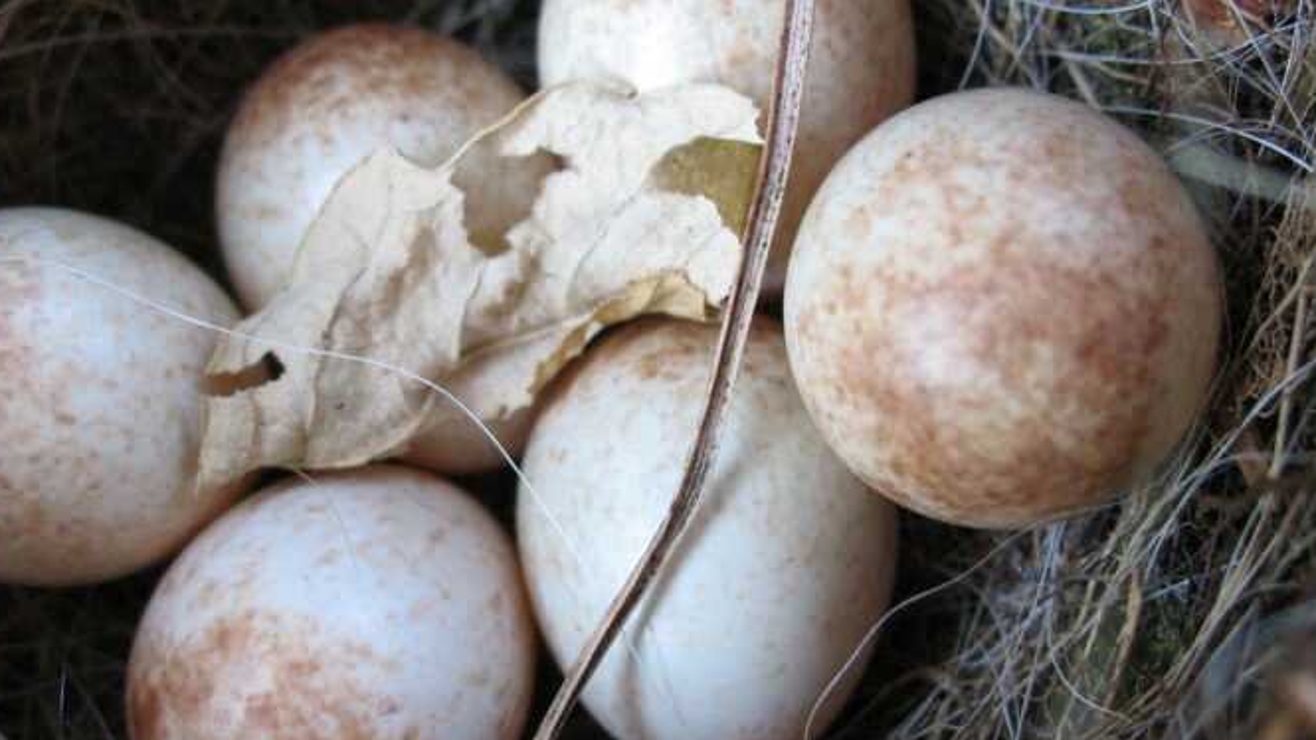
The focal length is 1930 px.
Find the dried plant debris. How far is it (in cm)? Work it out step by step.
Location: (483, 274)
Edge pixels: (206, 428), (754, 123)
Size in the image = sqrt((754 - 206)^2 + (428 - 123)^2) = 627 px
Actual size ≈ 2.4 cm
Depth = focal length * actual size / size in the image = 1930 * 2.4 / 627 = 7.4 cm
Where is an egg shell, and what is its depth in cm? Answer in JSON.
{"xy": [733, 566], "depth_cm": 6.7}
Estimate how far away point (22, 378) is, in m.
0.070
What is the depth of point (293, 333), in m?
0.073
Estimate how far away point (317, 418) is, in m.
0.073
